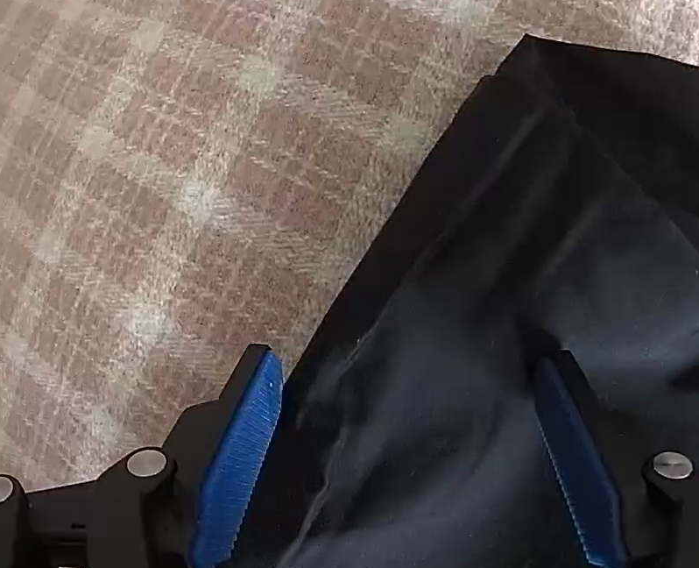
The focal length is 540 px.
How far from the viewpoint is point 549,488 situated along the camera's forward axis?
13.2cm

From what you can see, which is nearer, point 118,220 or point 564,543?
point 564,543

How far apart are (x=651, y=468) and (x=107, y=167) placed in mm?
181

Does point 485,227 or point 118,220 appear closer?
point 485,227

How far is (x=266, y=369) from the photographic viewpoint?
0.372 feet

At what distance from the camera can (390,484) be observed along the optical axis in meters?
0.135

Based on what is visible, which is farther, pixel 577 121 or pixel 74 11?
pixel 74 11

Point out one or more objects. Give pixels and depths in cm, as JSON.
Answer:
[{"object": "pants", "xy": [621, 370], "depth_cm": 12.2}]

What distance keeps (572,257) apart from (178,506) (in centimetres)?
10.1

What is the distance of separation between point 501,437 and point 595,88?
0.313 feet

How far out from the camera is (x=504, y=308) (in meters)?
0.126

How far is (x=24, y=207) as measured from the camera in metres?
0.187

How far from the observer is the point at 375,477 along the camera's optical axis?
0.135 meters

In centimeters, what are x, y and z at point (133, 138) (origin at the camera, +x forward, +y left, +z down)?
(17.1, 7.5, -4.8)

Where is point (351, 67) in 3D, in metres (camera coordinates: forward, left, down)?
(0.150, 0.000, -0.063)

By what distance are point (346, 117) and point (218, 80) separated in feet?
0.153

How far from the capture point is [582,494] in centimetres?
8.2

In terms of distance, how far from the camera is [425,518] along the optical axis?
136mm
